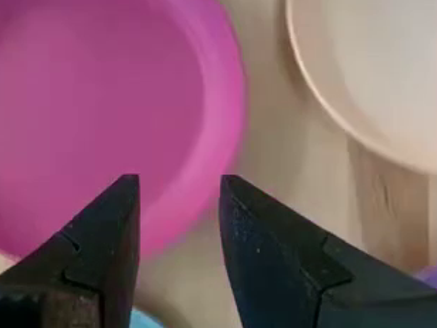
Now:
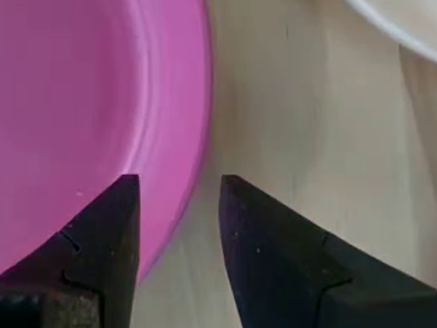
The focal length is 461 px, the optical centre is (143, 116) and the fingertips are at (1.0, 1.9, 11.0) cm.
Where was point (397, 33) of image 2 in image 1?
[342, 122]
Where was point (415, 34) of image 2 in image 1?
[352, 124]
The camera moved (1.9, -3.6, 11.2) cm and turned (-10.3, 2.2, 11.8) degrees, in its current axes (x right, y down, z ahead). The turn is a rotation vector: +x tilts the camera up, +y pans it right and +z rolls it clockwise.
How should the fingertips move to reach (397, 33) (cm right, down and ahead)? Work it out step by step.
Same point in image 1: (342, 122)
Lens distortion: small
Corrected for the turn = (342, 122) rotated by (10.3, -2.2, -11.8) degrees = (314, 0)
Shift in x = 314 - 397 = -83 px
Pixels from centre = 314 - 143 = 171 px
Depth = (focal length * move right - pixels from centre * move ahead) / shift = (461 * 1.9 - 171 * 11.2) / (-83) = (875.9 - 1915.2) / (-83) = -1039.3 / (-83) = 12.5 cm
Right of the camera = (x - centre x) * depth / focal length = (397 - 143) * 12.5 / 461 = 6.9 cm
Down from the camera = (y - centre y) * depth / focal length = (33 - 116) * 12.5 / 461 = -2.3 cm
From the fingertips = (right, down, depth) - fingertips = (6.9, -2.3, 12.5) - (1.0, 1.9, 11.0) = (5.9, -4.2, 1.5) cm
Between the fingers? no
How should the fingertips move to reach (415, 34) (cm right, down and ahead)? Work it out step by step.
Same point in image 1: (352, 124)
Lens distortion: small
Corrected for the turn = (352, 124) rotated by (10.3, -2.2, -11.8) degrees = (324, 0)
Shift in x = 324 - 415 = -91 px
Pixels from centre = 324 - 143 = 181 px
Depth = (focal length * move right - pixels from centre * move ahead) / shift = (461 * 1.9 - 181 * 11.2) / (-91) = (875.9 - 2027.2) / (-91) = -1151.3 / (-91) = 12.7 cm
Right of the camera = (x - centre x) * depth / focal length = (415 - 143) * 12.7 / 461 = 7.5 cm
Down from the camera = (y - centre y) * depth / focal length = (34 - 116) * 12.7 / 461 = -2.3 cm
From the fingertips = (right, down, depth) - fingertips = (7.5, -2.3, 12.7) - (1.0, 1.9, 11.0) = (6.5, -4.2, 1.7) cm
Between the fingers? no
